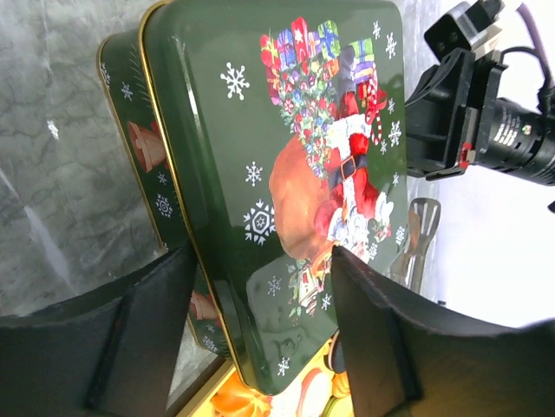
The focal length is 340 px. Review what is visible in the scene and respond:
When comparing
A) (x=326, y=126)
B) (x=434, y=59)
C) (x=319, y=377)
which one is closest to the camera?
(x=326, y=126)

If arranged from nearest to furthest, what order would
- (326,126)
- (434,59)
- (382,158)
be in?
(326,126), (382,158), (434,59)

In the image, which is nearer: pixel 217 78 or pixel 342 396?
pixel 217 78

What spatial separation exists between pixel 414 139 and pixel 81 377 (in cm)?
27.4

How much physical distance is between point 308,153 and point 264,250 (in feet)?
0.155

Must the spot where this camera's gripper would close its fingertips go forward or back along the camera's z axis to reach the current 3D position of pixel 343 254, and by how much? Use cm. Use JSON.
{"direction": "back", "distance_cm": 2.0}

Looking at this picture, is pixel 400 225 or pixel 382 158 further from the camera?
pixel 400 225

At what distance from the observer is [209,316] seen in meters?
0.153

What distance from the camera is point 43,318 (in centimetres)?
6.6

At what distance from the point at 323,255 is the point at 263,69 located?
0.296 ft

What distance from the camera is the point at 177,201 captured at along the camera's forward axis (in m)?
0.126

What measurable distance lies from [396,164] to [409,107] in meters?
0.080

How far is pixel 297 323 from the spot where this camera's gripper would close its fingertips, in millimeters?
38

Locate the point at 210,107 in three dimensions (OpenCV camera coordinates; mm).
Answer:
(-21, -33, 107)

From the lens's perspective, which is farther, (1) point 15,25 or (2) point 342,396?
(2) point 342,396

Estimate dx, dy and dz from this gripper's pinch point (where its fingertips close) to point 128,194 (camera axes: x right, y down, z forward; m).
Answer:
(-0.060, -0.025, 0.002)

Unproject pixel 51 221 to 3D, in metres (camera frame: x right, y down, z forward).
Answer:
(-0.085, 0.004, 0.127)

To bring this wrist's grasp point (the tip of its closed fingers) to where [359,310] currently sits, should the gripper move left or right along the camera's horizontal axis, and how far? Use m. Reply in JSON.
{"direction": "right", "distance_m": 0.031}

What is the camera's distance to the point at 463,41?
0.964 feet

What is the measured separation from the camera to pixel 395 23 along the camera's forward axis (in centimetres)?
20.4

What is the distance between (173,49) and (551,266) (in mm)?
812

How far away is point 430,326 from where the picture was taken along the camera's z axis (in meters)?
0.064

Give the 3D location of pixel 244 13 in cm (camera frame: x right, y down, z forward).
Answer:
(-1.1, -6.6, 11.4)

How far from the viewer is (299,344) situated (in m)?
0.159

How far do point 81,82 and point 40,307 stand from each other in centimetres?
8.7

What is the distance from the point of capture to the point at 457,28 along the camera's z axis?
291 millimetres

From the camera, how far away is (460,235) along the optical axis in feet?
2.422
